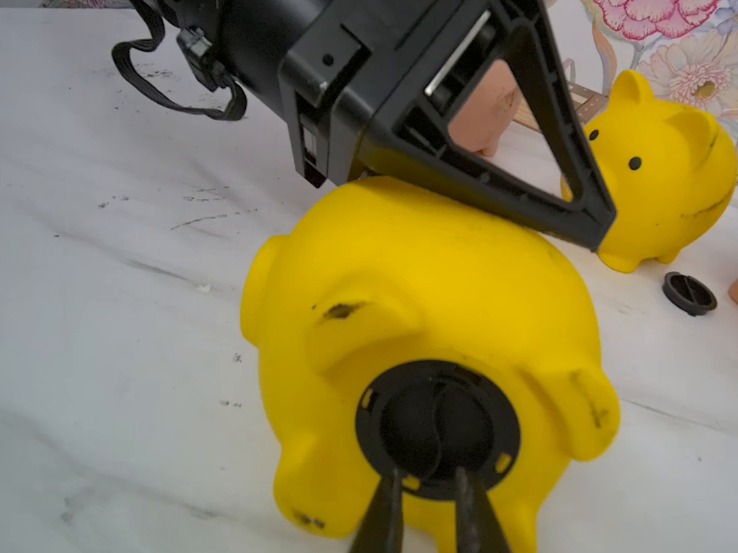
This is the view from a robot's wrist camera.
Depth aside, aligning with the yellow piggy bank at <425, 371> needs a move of 0.001 m left and 0.019 m up.
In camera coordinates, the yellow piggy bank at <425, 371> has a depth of 0.102 m.
